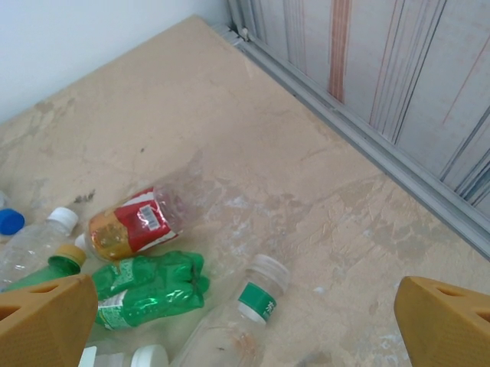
### Work out how much the end effector should move sideways and vertically to point at the green-labelled bottle at pixel <142, 290>. Use cm.
9.6 centimetres to the left; 14.2 centimetres down.

### Compute the depth of the green-labelled bottle at pixel <142, 290> in camera coordinates. Use cm.
About 27.7 centimetres.

